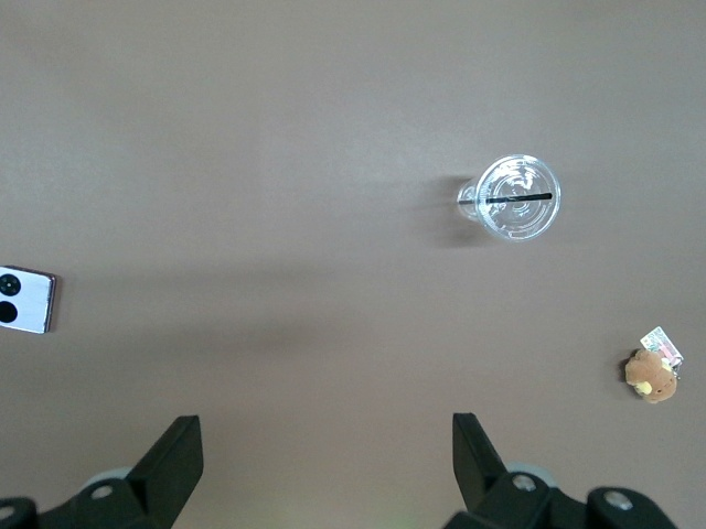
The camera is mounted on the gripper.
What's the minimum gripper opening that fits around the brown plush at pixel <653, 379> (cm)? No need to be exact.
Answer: about 8 cm
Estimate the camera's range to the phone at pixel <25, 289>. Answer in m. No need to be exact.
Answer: about 0.59 m
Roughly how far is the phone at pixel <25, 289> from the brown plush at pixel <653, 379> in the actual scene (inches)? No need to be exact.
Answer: about 36 in
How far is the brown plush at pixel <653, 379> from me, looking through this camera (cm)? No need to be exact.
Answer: about 63 cm
